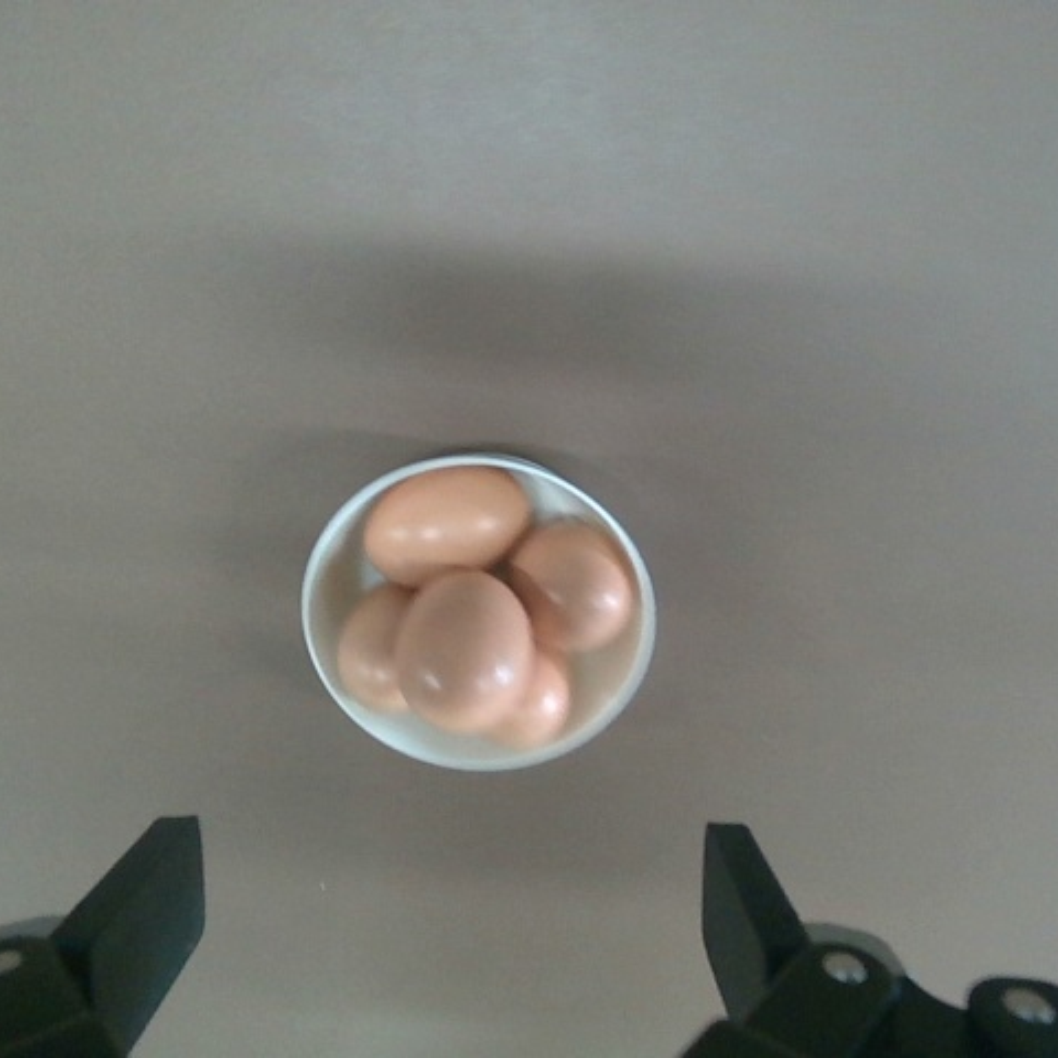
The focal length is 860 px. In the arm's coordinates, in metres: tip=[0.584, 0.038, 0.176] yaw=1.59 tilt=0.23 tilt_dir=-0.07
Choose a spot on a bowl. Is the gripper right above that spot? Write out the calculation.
Bowl: pixel (340, 574)
Where the gripper would land: (488, 588)
Offset right in the image ≈ -0.054 m
Offset up in the image ≈ -0.004 m
Image right, in the arm's axes = (cos(yaw), sin(yaw)) = (cos(1.59), sin(1.59)) = (-0.019, 1.000)
Image up, in the arm's axes = (-sin(yaw), cos(yaw)) = (-1.000, -0.019)
Move = offset right · image right + offset up · image up = -0.054 · (-0.019, 1.000) + (-0.004) · (-1.000, -0.019) = (0.005, -0.054) m
Goal = tip + move = (0.584, 0.038) + (0.005, -0.054) = (0.589, -0.016) m
Distance to move = √(0.005² + (-0.054)²) = 0.054 m
Lined up (within 0.02 m)? 0.054 ≥ 0.02, so no
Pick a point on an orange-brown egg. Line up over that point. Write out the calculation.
Orange-brown egg: pixel (569, 578)
Where the gripper would land: (488, 588)
Offset right in the image ≈ 0.026 m
Offset up in the image ≈ 0.000 m
Image right, in the arm's axes = (cos(yaw), sin(yaw)) = (cos(1.59), sin(1.59)) = (-0.019, 1.000)
Image up, in the arm's axes = (-sin(yaw), cos(yaw)) = (-1.000, -0.019)
Move = offset right · image right + offset up · image up = 0.026 · (-0.019, 1.000) + 0.000 · (-1.000, -0.019) = (0.000, 0.026) m
Goal = tip + move = (0.584, 0.038) + (0.000, 0.026) = (0.584, 0.064) m
Distance to move = √(0.000² + 0.026²) = 0.026 m
Already lined up (within 0.02 m)? 0.026 ≥ 0.02, so no
